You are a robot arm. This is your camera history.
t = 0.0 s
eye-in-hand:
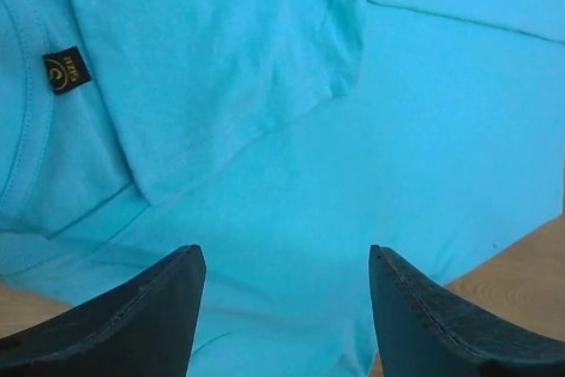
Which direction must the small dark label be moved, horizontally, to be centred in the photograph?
right
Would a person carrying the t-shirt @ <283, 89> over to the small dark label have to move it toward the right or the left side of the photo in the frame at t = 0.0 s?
left
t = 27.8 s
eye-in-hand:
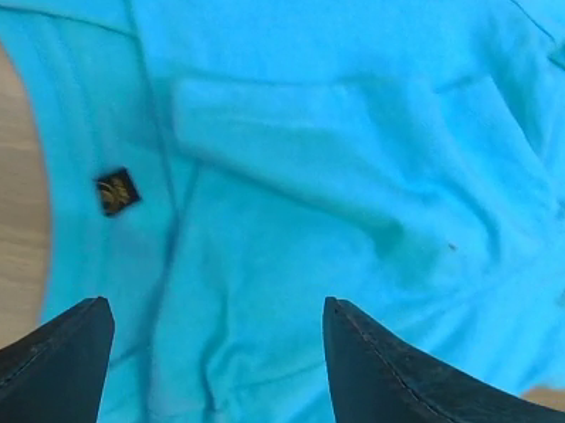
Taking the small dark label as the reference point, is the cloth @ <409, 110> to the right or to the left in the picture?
right
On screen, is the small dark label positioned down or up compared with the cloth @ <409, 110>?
down
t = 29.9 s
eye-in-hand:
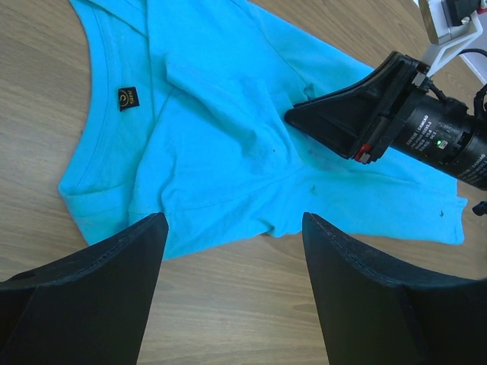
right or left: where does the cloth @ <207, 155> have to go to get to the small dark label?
left
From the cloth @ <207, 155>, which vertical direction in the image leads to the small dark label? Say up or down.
up
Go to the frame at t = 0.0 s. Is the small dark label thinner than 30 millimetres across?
Yes.
